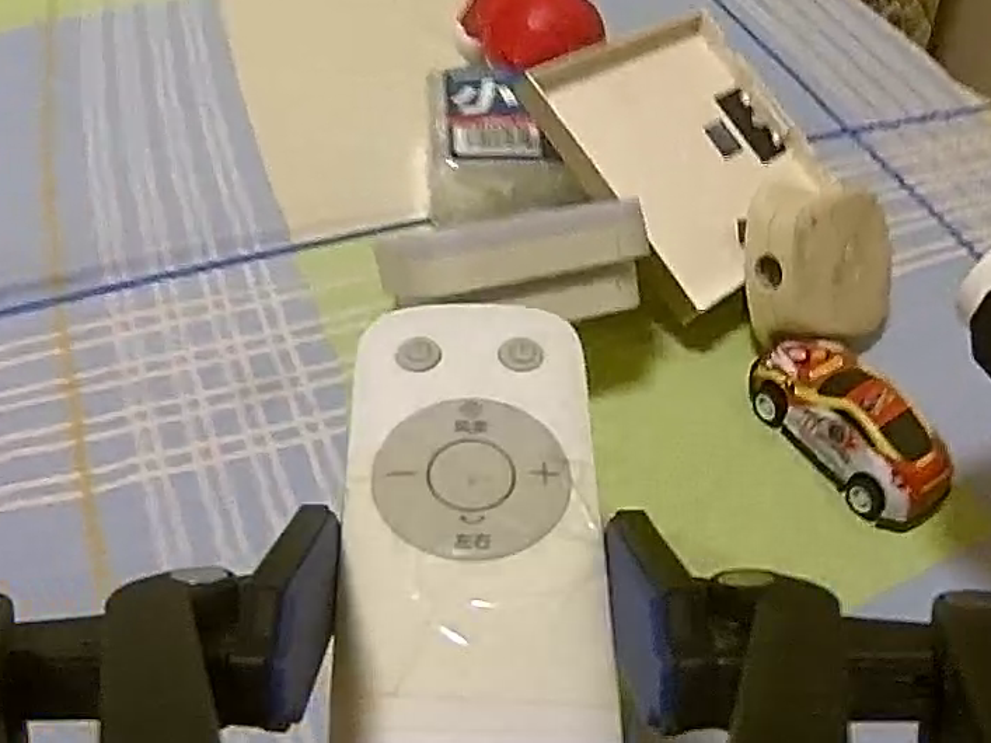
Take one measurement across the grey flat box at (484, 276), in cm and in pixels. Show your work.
Real size ≈ 6.6 cm
Edge pixels: (387, 292), (646, 252)
Size in pixels = √((646 - 387)² + (292 - 252)²) = 262 px
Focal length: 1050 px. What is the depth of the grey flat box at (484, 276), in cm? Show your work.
Depth = focal length · real size / size in pixels = 1050 · 6.6 / 262 = 26.5 cm
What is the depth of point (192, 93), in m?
0.384
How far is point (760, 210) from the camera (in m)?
0.290
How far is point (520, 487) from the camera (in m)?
0.156
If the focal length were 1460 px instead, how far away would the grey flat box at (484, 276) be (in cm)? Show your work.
Depth = focal length · real size / size in pixels = 1460 · 6.6 / 262 = 36.8 cm
